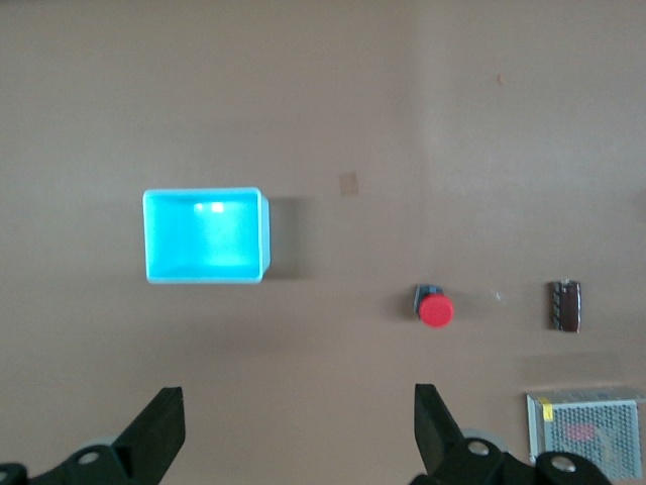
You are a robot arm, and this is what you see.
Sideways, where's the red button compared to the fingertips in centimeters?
13 to the right
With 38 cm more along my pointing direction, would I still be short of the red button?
Nope.
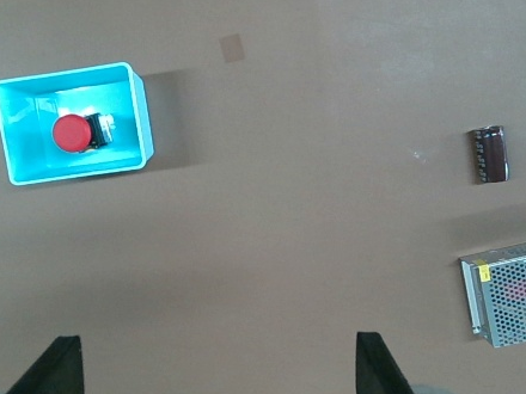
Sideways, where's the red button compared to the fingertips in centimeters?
17 to the left
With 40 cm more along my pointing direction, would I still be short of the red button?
Nope.
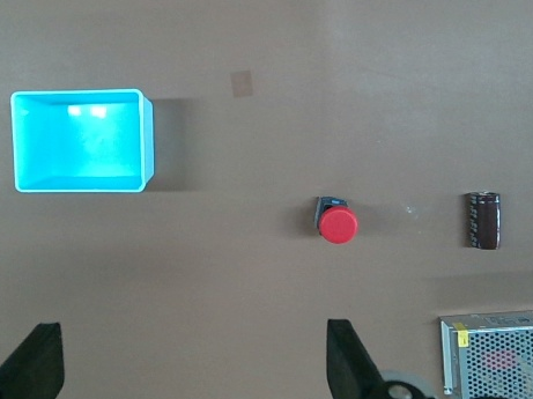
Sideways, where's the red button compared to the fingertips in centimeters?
13 to the right
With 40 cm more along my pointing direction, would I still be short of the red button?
Nope.
